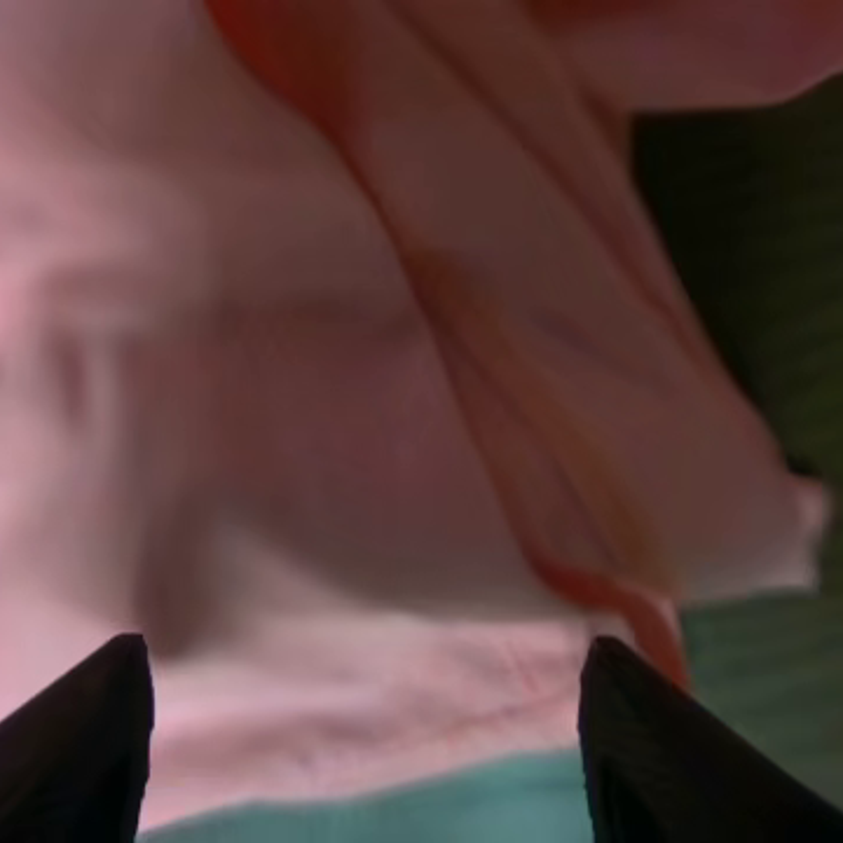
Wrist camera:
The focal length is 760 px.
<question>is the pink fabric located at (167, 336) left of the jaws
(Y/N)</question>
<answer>Y</answer>
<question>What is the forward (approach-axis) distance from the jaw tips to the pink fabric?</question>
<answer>0.7 inches</answer>
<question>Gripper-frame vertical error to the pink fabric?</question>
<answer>1.6 inches up</answer>
